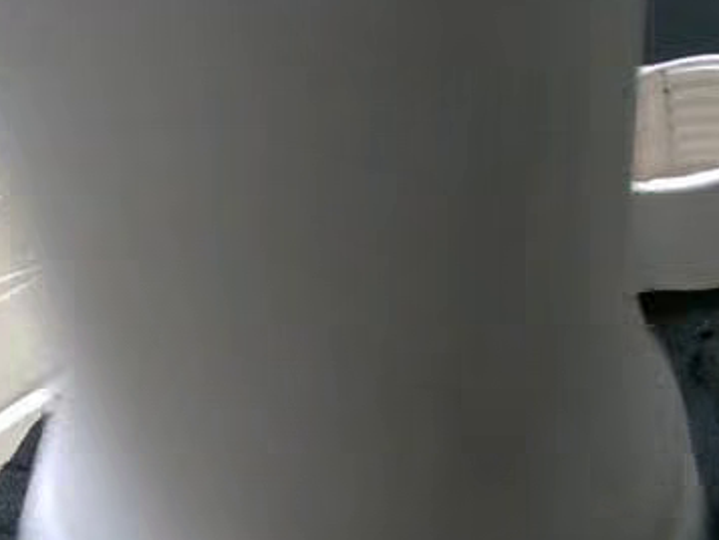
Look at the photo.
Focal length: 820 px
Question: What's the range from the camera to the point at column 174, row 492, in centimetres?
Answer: Approx. 6 cm.

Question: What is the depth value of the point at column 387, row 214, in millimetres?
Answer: Approx. 61 mm.

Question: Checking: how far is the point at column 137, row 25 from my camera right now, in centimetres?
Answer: Approx. 6 cm.

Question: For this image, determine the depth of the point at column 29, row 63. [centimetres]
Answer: Approx. 7 cm.

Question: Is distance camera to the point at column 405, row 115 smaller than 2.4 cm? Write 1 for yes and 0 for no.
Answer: 0

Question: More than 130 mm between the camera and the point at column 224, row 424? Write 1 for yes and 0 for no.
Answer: 0

